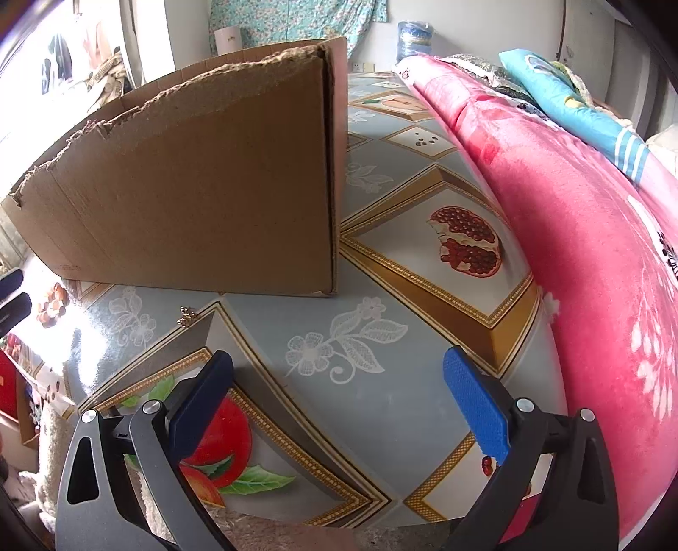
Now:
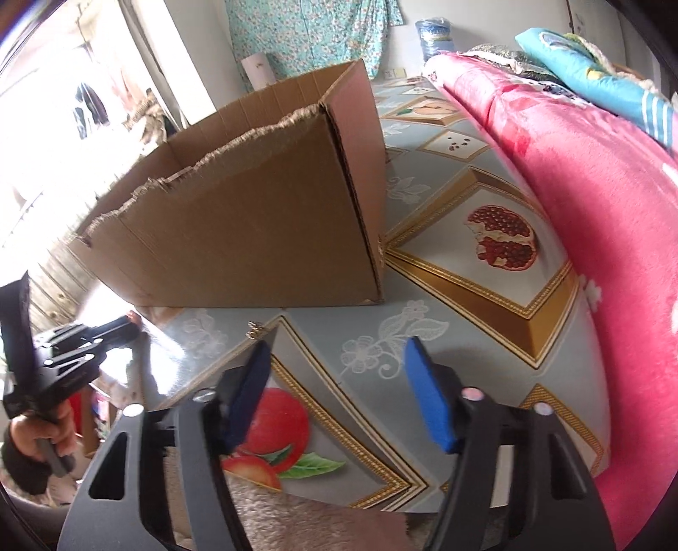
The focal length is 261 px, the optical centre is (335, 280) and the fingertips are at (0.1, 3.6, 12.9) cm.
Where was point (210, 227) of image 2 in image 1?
[147, 188]
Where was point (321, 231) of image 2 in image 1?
[282, 205]
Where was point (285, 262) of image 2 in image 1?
[230, 239]
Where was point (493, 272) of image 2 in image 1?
[456, 276]
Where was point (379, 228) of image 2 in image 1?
[338, 213]
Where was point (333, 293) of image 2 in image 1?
[280, 281]
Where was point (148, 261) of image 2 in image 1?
[76, 227]
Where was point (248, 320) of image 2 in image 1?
[180, 304]
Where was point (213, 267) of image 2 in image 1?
[146, 238]
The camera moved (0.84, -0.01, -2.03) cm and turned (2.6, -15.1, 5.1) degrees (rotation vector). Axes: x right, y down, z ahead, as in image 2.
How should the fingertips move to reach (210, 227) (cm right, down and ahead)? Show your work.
In image 1: (147, 188)
Lens distortion: too large to triangulate
Estimated depth: about 11.5 cm
Right of the camera: about -6.1 cm
Down from the camera: about -2.6 cm
From the fingertips = (right, down, depth) - fingertips = (-6.1, -2.6, 11.5) - (0.1, 3.6, 12.9) = (-6.2, -6.2, -1.4) cm
If I closed now, would that point be between the fingertips? no
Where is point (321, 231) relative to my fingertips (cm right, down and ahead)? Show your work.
In image 1: (282, 205)
Lens distortion: too large to triangulate
Estimated depth: about 11.0 cm
Right of the camera = (x - centre x) * depth / focal length = (321 - 335) * 11.0 / 261 = -0.6 cm
Down from the camera = (y - centre y) * depth / focal length = (231 - 280) * 11.0 / 261 = -2.1 cm
From the fingertips = (right, down, depth) - fingertips = (-0.6, -2.1, 11.0) - (0.1, 3.6, 12.9) = (-0.7, -5.7, -1.9) cm
If I closed now, would that point be between the fingertips? no
